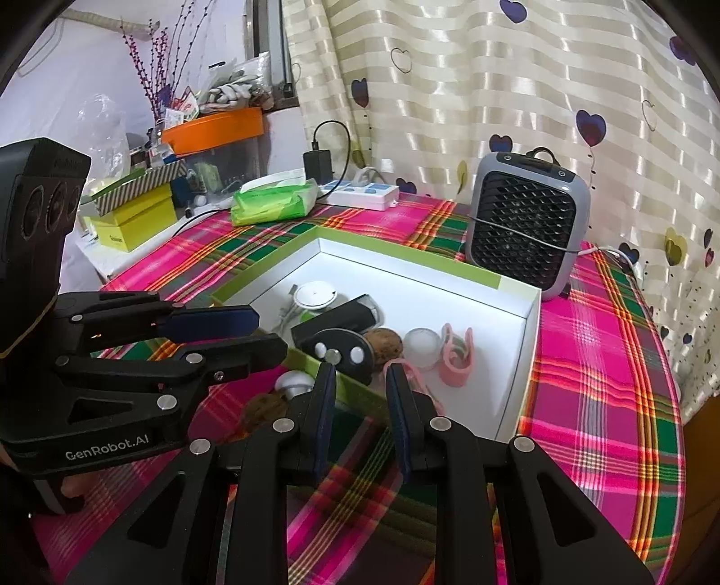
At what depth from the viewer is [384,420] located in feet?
0.509

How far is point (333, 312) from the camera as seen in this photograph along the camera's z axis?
0.201 meters

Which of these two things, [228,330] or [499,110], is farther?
[499,110]

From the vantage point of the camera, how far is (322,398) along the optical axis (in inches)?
3.58

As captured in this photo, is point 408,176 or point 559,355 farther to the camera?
point 408,176

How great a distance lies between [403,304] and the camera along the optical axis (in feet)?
0.797

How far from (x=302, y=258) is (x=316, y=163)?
0.257m

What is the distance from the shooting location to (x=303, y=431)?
76 mm

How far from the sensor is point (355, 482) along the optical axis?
13.0 cm

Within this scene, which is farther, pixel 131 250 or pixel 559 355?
pixel 131 250

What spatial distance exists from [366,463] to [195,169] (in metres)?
0.698

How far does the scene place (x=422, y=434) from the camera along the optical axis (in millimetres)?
75

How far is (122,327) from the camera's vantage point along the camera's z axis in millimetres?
105

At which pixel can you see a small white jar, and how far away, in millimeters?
(421, 348), 182 millimeters

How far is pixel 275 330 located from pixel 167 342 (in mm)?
113

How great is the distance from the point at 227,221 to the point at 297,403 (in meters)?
0.452

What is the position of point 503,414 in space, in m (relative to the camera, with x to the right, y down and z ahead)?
(0.095, 0.073, 0.153)

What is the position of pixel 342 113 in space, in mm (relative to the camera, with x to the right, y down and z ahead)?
(-31, -366, 446)
